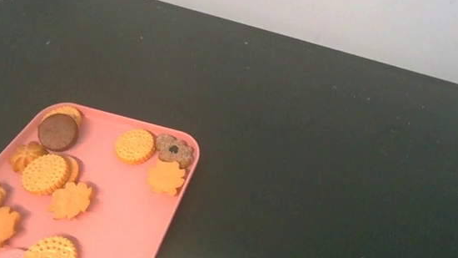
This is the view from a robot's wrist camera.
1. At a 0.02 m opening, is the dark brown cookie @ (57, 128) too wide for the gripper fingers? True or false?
True
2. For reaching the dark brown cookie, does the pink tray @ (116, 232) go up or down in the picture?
Up
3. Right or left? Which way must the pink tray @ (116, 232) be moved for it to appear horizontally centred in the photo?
Right
